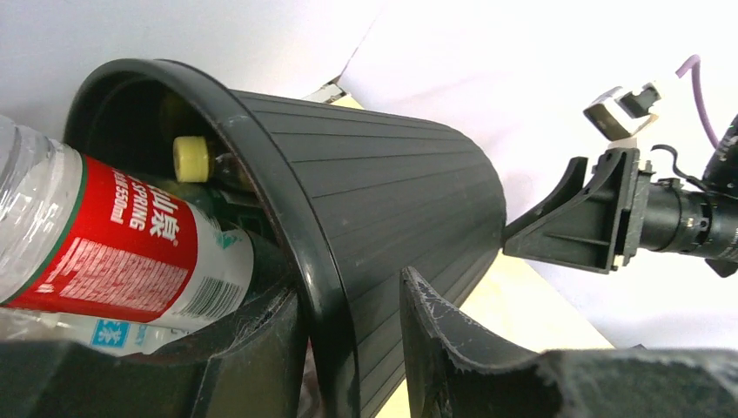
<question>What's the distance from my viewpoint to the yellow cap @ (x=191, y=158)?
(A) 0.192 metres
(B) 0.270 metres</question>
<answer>(A)</answer>
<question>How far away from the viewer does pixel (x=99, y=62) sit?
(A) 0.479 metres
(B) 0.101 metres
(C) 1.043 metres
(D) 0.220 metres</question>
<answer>(D)</answer>
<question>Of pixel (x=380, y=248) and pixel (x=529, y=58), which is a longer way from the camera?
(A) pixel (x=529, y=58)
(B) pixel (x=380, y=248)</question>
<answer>(A)</answer>
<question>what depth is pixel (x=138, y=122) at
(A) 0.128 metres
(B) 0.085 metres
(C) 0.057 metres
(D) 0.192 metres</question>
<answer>(D)</answer>
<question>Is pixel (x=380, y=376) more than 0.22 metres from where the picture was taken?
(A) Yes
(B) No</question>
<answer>(B)</answer>
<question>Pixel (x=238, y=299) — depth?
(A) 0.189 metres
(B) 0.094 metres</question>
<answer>(A)</answer>
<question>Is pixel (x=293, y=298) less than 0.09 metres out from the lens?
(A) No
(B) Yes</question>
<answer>(A)</answer>
